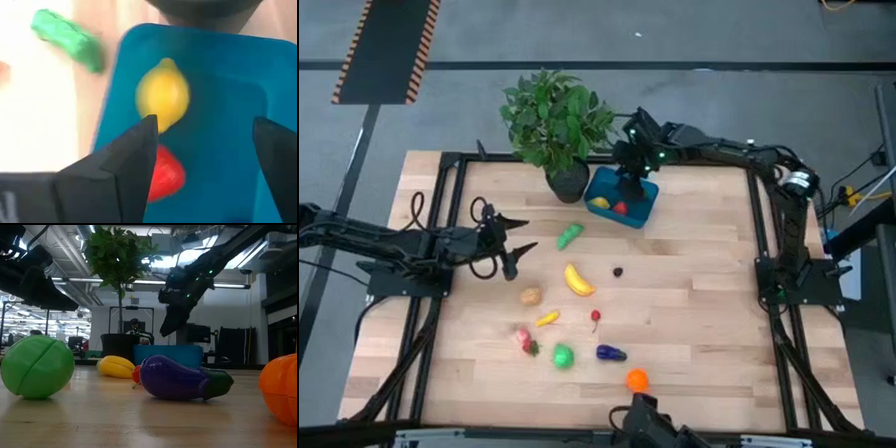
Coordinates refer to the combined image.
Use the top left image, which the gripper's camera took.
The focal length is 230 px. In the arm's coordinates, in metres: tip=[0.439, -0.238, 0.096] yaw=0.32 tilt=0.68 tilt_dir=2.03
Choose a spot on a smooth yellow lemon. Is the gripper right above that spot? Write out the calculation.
Smooth yellow lemon: pixel (162, 96)
Spot straight below the gripper: (205, 149)
Gap right in the picture ≈ -0.031 m
Gap up in the picture ≈ 0.037 m
Picture right, in the arm's axes = (cos(yaw), sin(yaw)) = (cos(0.32), sin(0.32)) = (0.949, 0.315)
Picture up, in the arm's axes = (-sin(yaw), cos(yaw)) = (-0.315, 0.949)
Move = gap right × picture right + gap up × picture up = -0.031 × (0.949, 0.315) + 0.037 × (-0.315, 0.949) = (-0.041, 0.025) m
Target = tip + move = (0.439, -0.238) + (-0.041, 0.025) = (0.398, -0.213) m
Length of the move = √((-0.041)² + 0.025²) = 0.048 m
Lined up (within 0.02 m)? 0.048 ≥ 0.02, so no
